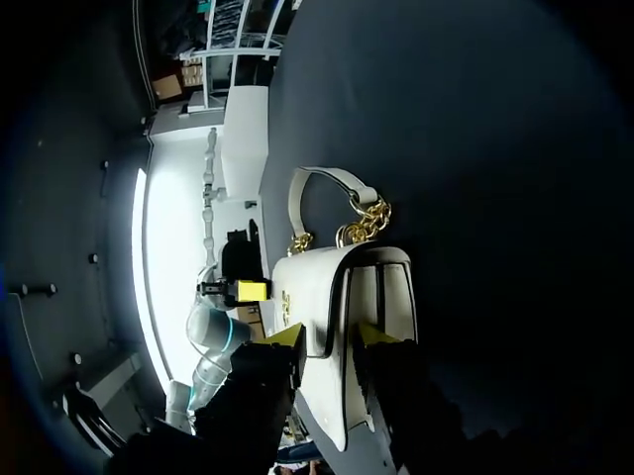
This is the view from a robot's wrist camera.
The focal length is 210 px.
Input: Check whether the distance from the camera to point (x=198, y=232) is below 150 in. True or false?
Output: True.
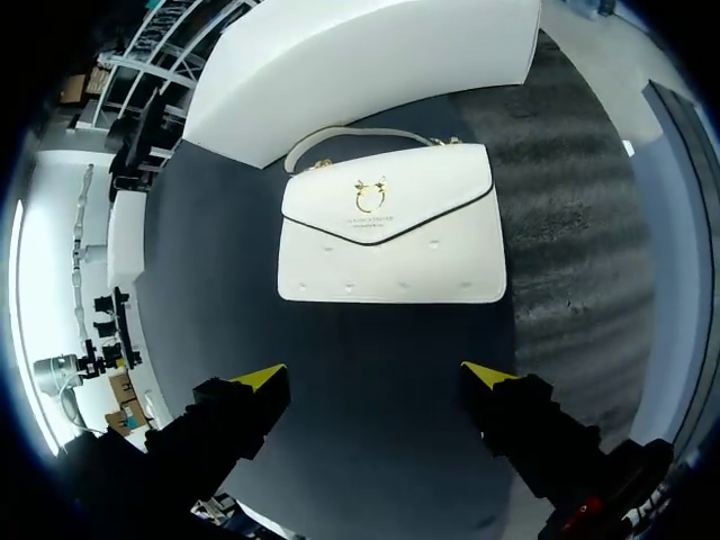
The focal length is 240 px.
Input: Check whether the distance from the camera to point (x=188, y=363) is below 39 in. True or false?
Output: True.
